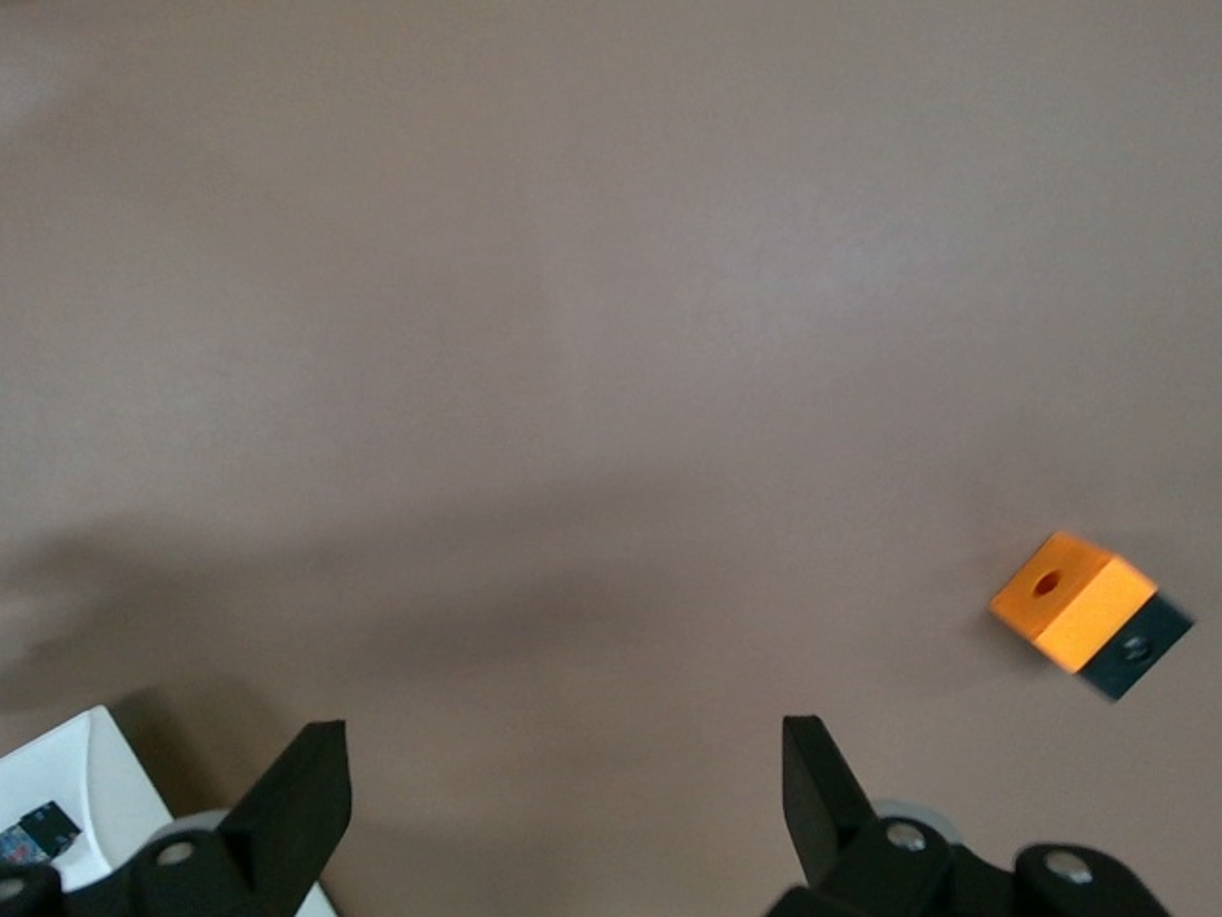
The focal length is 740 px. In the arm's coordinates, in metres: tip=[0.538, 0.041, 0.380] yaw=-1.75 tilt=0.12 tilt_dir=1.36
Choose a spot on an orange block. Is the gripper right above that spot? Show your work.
Orange block: at (1075, 593)
Going straight down, the gripper lands at: (659, 484)
Offset right in the picture ≈ 0.260 m
Offset up in the picture ≈ -0.058 m
Picture right, in the arm's axes = (cos(yaw), sin(yaw)) = (cos(-1.75), sin(-1.75)) = (-0.178, -0.984)
Picture up, in the arm's axes = (-sin(yaw), cos(yaw)) = (0.984, -0.178)
Move = offset right · picture right + offset up · picture up = 0.260 · (-0.178, -0.984) + (-0.058) · (0.984, -0.178) = (-0.103, -0.246) m
Target = tip + move = (0.538, 0.041) + (-0.103, -0.246) = (0.435, -0.205) m
Length of the move = √((-0.103)² + (-0.246)²) = 0.267 m
Lined up (within 0.02 m)? 0.267 ≥ 0.02, so no
